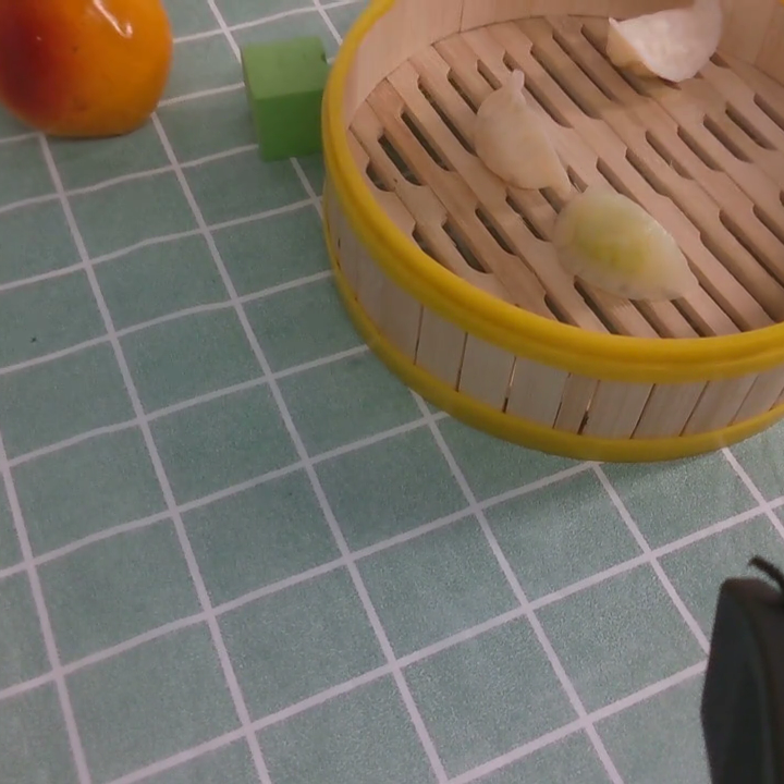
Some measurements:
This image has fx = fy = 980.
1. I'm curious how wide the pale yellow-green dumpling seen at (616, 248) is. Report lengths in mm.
To grasp the pale yellow-green dumpling seen at (616, 248), the gripper must open about 31 mm.
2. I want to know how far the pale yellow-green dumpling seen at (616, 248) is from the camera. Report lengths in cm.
The estimated depth of the pale yellow-green dumpling seen at (616, 248) from the camera is 35.4 cm.
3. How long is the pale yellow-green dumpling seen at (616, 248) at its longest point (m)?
The length of the pale yellow-green dumpling seen at (616, 248) is about 0.057 m.
